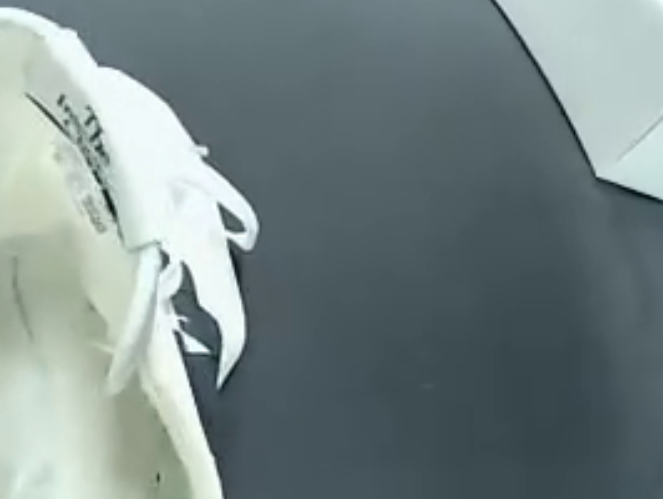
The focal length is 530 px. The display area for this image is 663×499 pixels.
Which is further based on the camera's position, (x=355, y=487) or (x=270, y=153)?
(x=270, y=153)

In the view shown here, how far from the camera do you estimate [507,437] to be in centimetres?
23.8

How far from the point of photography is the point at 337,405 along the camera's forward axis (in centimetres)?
21.9

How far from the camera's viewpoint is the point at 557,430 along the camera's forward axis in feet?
0.82

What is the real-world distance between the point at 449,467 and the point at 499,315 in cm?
8.9

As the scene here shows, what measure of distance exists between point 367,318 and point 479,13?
361 millimetres

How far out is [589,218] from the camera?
1.133 feet

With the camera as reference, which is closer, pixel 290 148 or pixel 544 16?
pixel 290 148

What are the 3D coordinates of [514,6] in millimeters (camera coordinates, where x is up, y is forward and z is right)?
(244, 453, 188)

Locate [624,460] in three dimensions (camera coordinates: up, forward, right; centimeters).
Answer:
(-10.4, 25.8, 18.0)

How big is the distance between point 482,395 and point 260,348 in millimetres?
112

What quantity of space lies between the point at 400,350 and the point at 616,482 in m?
0.16

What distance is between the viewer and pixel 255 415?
0.20 metres

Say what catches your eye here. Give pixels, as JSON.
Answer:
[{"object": "tongue", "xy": [28, 108]}]

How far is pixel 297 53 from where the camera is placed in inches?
13.19

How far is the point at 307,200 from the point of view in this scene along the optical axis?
0.27m

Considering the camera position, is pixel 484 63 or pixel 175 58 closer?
pixel 175 58

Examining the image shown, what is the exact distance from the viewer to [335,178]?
28.4cm
